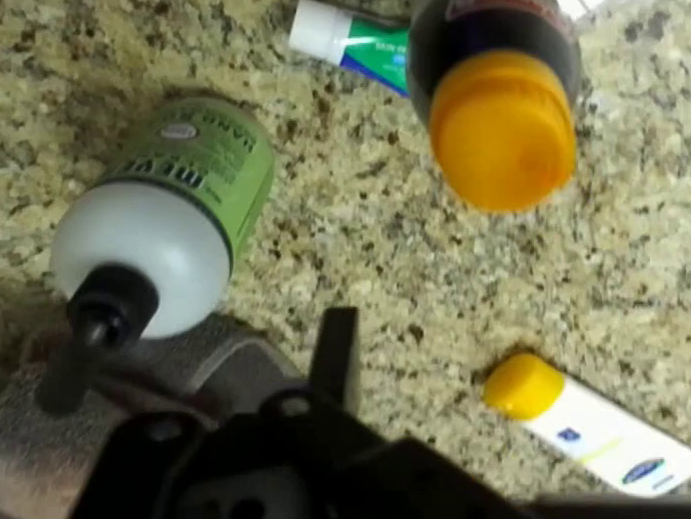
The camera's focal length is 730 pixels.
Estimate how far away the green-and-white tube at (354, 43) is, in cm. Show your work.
Physical span ≈ 2.6 cm
Edge pixels: (345, 69), (366, 14)
Span in the image = √((366 - 345)² + (69 - 14)²) = 59 px
Distance = focal length × physical span / span in the image = 730 × 2.6 / 59 = 32.2 cm
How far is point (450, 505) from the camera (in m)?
0.086
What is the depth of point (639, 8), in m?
0.335
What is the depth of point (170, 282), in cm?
27.7
